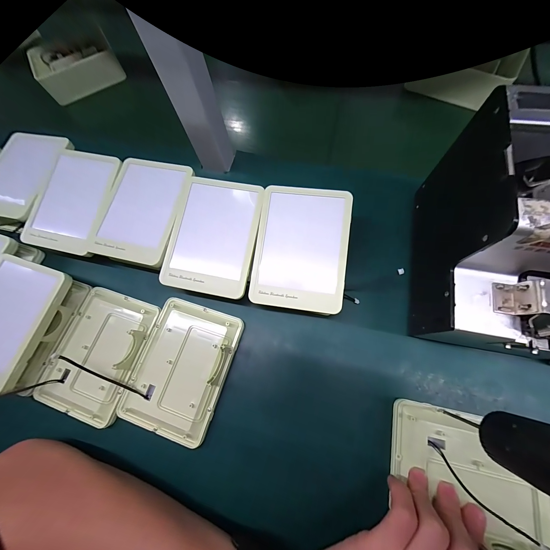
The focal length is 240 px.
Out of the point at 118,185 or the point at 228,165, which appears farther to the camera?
the point at 228,165

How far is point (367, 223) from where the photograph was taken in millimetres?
327

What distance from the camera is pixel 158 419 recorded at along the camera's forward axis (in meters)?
0.25

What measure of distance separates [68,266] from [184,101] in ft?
0.95

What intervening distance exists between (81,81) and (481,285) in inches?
28.20

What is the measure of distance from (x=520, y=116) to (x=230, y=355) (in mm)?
314

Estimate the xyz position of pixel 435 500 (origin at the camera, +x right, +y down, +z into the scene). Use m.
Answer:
(0.137, 0.192, 0.208)

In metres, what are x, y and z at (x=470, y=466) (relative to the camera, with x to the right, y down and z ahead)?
(0.174, 0.171, 0.218)

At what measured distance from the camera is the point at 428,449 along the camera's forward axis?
222 millimetres

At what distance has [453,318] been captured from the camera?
0.650 ft

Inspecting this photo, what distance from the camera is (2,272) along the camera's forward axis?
0.30 metres

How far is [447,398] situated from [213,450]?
0.805ft

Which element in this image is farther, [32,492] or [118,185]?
[118,185]

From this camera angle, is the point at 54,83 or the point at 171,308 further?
the point at 54,83

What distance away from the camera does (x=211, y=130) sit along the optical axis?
301 millimetres

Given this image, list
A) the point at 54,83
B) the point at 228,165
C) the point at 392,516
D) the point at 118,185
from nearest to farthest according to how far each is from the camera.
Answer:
the point at 392,516 < the point at 118,185 < the point at 228,165 < the point at 54,83

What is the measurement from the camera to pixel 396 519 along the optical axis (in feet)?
0.57

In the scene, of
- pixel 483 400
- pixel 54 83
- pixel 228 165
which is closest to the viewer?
pixel 483 400

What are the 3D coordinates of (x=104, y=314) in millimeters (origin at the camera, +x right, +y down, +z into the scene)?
(-200, 47, 287)

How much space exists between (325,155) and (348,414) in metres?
0.37

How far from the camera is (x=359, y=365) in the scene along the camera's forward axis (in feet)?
0.92

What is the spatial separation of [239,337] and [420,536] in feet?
0.69

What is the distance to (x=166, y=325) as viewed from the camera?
11.04 inches
